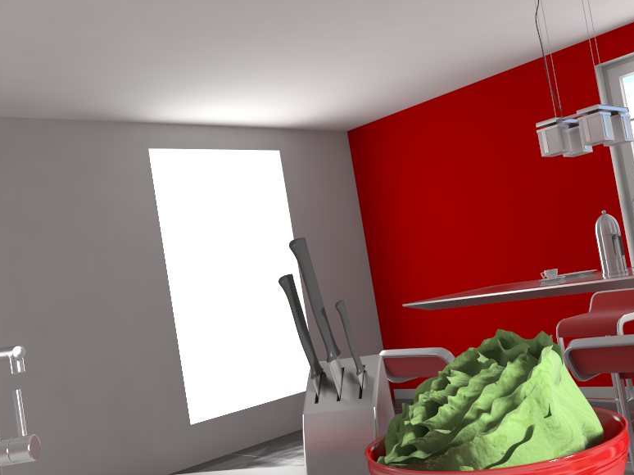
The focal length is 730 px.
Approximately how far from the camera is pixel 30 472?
15.0ft

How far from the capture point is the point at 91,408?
4905 mm

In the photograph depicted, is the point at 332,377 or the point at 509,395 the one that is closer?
the point at 509,395

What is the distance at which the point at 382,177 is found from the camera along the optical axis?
675cm

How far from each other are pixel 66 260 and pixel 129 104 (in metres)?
1.15

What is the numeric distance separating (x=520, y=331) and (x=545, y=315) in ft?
0.88

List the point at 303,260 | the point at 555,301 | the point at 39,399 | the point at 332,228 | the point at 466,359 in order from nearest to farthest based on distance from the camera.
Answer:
the point at 466,359 → the point at 303,260 → the point at 39,399 → the point at 555,301 → the point at 332,228

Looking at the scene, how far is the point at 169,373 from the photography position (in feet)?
17.5

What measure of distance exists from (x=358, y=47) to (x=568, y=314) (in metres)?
2.59

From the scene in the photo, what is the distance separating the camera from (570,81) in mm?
5358

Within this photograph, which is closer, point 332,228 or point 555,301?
point 555,301

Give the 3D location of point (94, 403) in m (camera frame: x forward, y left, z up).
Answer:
(4.92, 1.51, -1.13)

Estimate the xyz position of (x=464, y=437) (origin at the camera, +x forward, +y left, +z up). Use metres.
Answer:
(0.57, -0.12, -0.16)

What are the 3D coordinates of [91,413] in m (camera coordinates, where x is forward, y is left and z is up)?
(4.90, 1.52, -1.19)

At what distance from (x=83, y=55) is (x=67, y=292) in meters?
1.72

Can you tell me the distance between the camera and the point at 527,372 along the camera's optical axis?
600 millimetres

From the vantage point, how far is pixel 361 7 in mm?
3936

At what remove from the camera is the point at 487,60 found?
17.6 feet

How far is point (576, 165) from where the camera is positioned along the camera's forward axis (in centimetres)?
537

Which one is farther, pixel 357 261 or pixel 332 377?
pixel 357 261

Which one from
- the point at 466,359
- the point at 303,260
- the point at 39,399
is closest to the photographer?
the point at 466,359

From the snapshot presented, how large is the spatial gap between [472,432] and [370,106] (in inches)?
228

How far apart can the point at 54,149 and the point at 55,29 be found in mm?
1598
